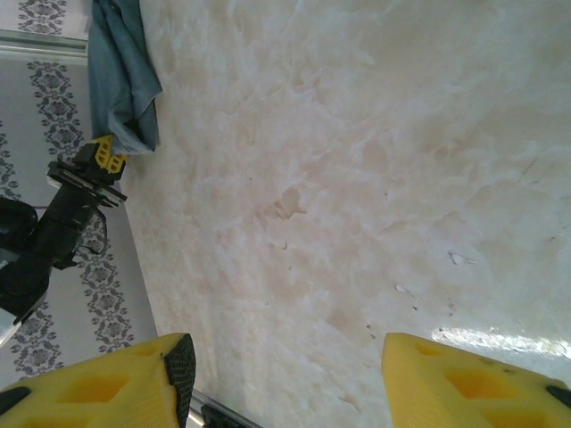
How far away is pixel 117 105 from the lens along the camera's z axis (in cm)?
49.8

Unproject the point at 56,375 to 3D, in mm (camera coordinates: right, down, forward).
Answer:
(-45, 31, 68)

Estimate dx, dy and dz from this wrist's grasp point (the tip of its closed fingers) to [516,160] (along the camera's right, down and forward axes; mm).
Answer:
(122, -66, 92)

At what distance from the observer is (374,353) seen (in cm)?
28.8

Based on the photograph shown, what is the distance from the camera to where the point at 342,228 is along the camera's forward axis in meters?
0.288

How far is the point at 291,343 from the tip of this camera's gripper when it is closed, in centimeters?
29.8

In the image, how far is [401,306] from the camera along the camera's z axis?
0.258 meters

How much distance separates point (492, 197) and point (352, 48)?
0.451ft

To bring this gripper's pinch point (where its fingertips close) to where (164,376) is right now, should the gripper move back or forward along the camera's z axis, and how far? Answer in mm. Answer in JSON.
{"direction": "back", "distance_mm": 20}

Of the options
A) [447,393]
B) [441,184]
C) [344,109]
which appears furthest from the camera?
[344,109]

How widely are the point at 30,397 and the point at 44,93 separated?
33.34 inches

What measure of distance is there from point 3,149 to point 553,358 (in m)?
0.856

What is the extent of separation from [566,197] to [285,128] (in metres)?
0.212

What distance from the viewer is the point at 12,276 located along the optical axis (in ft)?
1.382

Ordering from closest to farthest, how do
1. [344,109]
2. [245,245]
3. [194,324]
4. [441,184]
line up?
[441,184] < [344,109] < [245,245] < [194,324]

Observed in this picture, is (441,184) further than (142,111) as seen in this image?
No

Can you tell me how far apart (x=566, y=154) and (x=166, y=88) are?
455mm

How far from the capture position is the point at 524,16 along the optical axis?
0.560ft

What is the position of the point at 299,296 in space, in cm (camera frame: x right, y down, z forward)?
(1.4, 7.8, 34.8)

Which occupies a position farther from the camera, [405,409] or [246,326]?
[246,326]

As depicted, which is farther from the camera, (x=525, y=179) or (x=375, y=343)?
(x=375, y=343)

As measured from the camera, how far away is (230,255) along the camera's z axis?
0.435 m

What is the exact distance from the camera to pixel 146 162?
58.8cm

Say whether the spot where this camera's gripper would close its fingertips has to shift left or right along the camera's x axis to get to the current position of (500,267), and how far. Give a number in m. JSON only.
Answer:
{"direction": "right", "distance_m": 0.124}

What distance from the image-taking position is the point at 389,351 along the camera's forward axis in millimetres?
88

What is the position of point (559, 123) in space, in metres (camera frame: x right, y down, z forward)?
(0.133, -0.046, 0.168)

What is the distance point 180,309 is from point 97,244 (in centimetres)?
27.0
